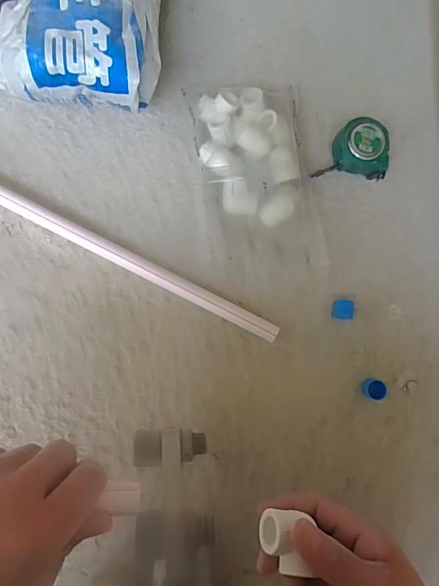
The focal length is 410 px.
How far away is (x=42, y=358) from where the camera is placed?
1.553 ft

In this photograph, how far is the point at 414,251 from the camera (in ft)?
1.692

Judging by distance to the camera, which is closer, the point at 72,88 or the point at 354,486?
the point at 72,88

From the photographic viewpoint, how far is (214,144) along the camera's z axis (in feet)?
1.634

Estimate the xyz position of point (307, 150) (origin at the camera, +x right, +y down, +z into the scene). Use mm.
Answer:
(114, -185, 532)

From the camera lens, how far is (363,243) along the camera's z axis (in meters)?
0.514

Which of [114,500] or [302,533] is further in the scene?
[114,500]

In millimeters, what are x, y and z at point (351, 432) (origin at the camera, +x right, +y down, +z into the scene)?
(153, 162, 477)

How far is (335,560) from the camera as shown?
27.3 centimetres

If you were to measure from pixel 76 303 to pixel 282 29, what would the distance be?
45.8 centimetres

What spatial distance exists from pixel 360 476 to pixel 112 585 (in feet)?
0.947

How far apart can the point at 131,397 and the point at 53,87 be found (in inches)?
13.47

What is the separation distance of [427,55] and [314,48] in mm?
157

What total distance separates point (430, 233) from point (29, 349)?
50.7 cm

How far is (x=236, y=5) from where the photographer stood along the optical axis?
1.863 ft

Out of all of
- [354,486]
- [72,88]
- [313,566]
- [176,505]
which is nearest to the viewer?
[313,566]

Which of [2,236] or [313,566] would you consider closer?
[313,566]

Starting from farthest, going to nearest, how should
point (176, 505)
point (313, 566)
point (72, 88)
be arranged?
point (72, 88) → point (176, 505) → point (313, 566)

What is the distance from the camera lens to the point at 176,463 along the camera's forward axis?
0.386m

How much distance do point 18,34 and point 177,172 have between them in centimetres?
20.9

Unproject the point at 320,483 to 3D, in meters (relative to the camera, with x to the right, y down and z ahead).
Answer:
(0.115, 0.217, 0.470)

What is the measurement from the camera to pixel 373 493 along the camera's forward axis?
470 millimetres

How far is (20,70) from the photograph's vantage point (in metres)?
0.404
